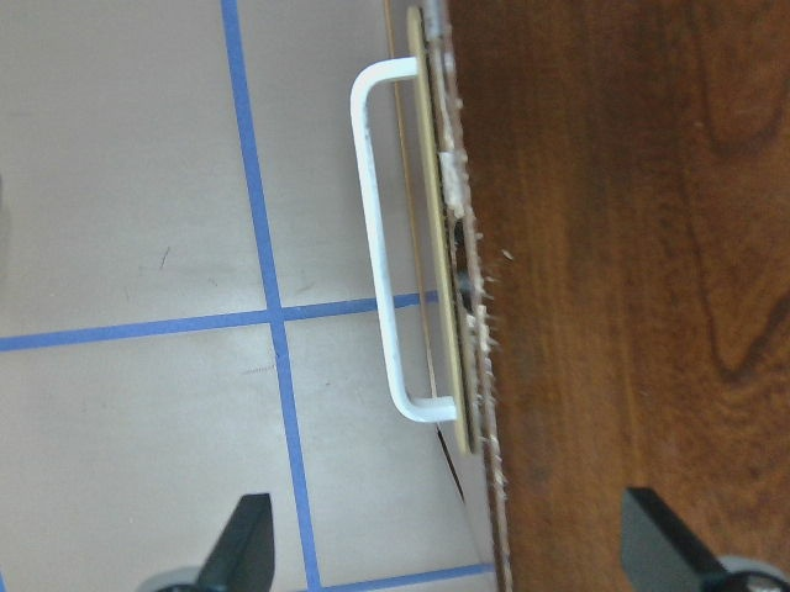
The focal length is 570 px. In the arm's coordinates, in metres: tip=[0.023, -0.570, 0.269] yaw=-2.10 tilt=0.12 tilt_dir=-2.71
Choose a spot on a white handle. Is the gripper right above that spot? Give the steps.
White handle: pixel (421, 410)
Where the gripper would land: (401, 374)
Offset right in the picture ≈ 0.009 m
Offset up in the picture ≈ -0.018 m
Picture right, in the arm's axes = (cos(yaw), sin(yaw)) = (cos(-2.10), sin(-2.10)) = (-0.505, -0.863)
Picture up, in the arm's axes = (-sin(yaw), cos(yaw)) = (0.863, -0.505)
Move = offset right * picture right + offset up * picture up = 0.009 * (-0.505, -0.863) + (-0.018) * (0.863, -0.505) = (-0.020, 0.001) m
New position = tip + move = (0.023, -0.570) + (-0.020, 0.001) = (0.003, -0.569) m
Distance to move = sqrt((-0.020)^2 + 0.001^2) = 0.02002 m
Lined up (within 0.02 m)? 0.02002 >= 0.02, so no
